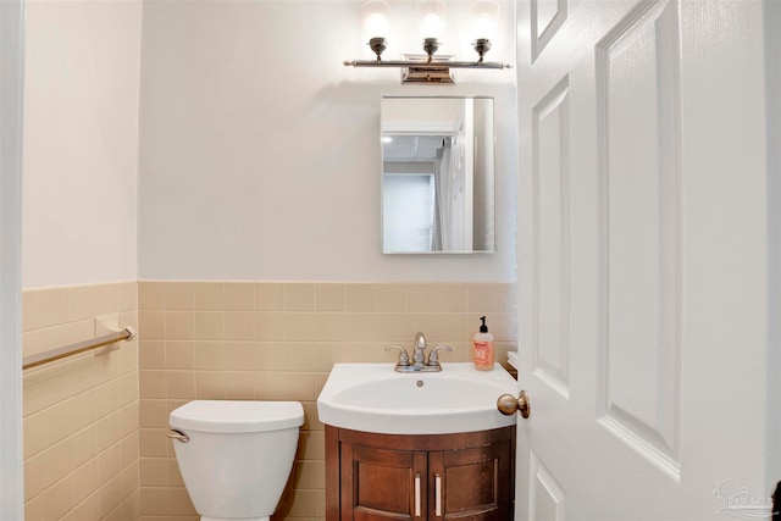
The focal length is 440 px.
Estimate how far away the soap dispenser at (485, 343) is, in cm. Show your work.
Edges: (483, 315), (483, 371)
Physical size ≈ 20.0 cm
Size in the image = 371 − 315 = 56 px
Depth = focal length × physical size ÷ size in the image = 440 × 20.0 ÷ 56 = 157.1 cm
